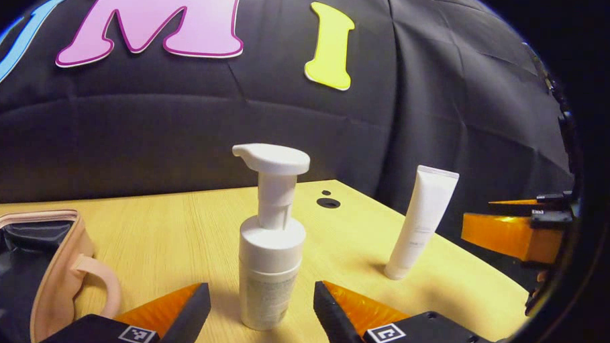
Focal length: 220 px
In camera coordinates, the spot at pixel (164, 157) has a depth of 34.8 cm.
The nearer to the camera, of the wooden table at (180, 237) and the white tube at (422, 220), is the white tube.
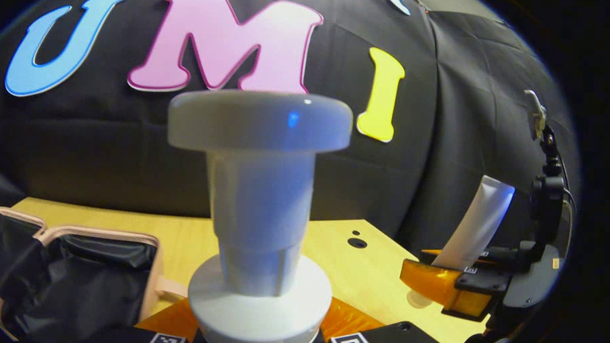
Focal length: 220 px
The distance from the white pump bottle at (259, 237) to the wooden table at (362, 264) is 45.4 cm.
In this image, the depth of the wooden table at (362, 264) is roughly 42.7 cm.
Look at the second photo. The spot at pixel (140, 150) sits 32.3 cm from the camera.
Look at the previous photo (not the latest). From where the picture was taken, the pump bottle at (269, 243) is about 11.0 cm away.
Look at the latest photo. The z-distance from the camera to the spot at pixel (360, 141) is 54.9 cm.
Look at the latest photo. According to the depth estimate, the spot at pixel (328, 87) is 45.9 cm from the camera.
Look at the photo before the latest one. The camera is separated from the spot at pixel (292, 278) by 12.8 cm.
